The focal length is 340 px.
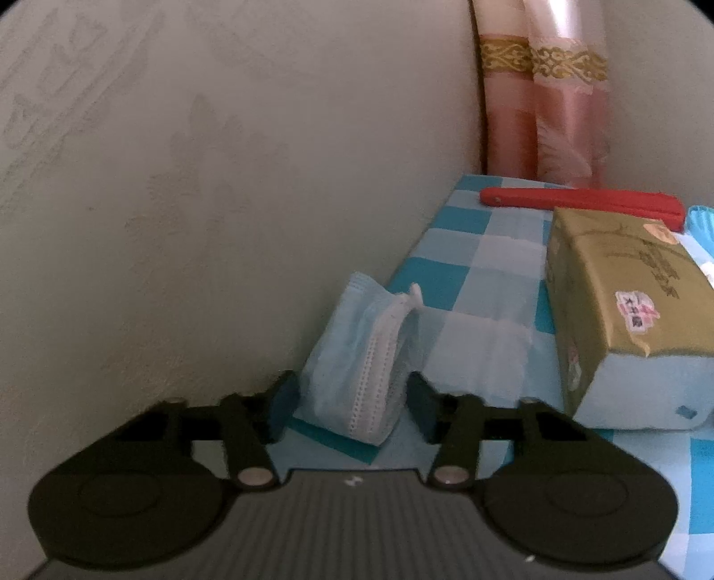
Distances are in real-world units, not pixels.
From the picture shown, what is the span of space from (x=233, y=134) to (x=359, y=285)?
0.10 metres

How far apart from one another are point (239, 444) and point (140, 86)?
0.10m

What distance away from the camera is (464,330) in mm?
190

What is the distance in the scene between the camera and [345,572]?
3.5 centimetres

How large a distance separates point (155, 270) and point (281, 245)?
6.0cm

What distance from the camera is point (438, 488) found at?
54mm

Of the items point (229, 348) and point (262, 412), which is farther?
point (229, 348)

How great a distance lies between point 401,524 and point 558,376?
5.73 inches

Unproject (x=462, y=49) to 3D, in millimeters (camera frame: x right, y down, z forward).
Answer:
(148, -339, 342)

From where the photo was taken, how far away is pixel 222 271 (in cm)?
11.4

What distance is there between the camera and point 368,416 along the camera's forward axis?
0.13 metres

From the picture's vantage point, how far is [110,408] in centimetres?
7.9

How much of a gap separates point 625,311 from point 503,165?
482 mm

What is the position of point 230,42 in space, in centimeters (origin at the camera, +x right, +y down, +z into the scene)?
(-4.4, -9.1, 8.6)

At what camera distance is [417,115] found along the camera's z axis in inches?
9.52

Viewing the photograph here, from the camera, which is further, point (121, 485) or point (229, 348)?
point (229, 348)

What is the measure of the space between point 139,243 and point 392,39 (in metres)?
0.21

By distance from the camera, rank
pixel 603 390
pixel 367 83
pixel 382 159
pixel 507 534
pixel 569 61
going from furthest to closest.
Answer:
pixel 569 61, pixel 382 159, pixel 367 83, pixel 603 390, pixel 507 534

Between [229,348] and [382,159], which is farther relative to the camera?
[382,159]

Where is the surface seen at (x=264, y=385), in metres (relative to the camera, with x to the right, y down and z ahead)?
(-0.041, 0.040, 0.146)

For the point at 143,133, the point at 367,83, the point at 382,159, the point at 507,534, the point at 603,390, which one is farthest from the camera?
the point at 382,159

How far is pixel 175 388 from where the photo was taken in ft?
0.34

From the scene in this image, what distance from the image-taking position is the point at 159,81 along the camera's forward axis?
0.231 feet
